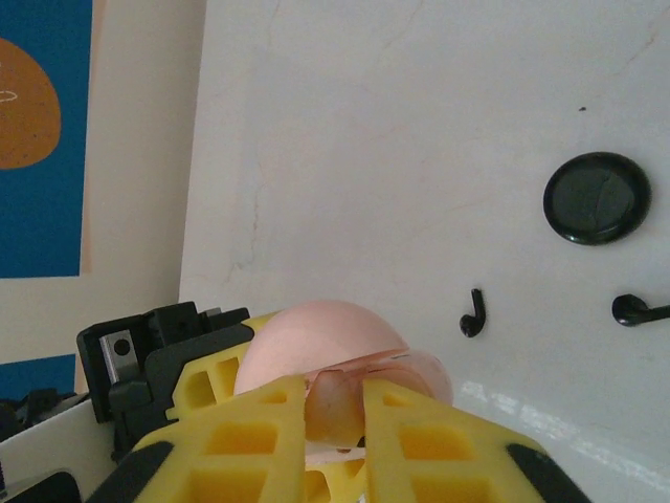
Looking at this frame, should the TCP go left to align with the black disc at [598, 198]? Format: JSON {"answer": false}
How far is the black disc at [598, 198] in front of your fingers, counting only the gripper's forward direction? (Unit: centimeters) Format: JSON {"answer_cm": 13.3}
